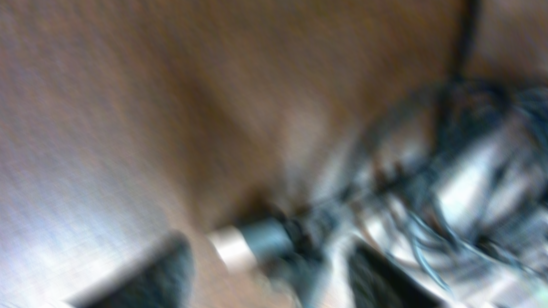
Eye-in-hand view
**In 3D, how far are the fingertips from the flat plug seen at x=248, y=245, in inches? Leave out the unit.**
0.5

